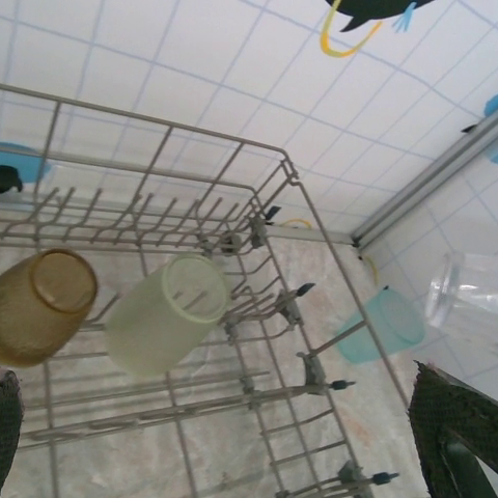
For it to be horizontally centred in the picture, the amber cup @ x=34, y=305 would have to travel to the right.
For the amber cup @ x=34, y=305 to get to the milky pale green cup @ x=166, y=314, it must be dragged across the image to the right.
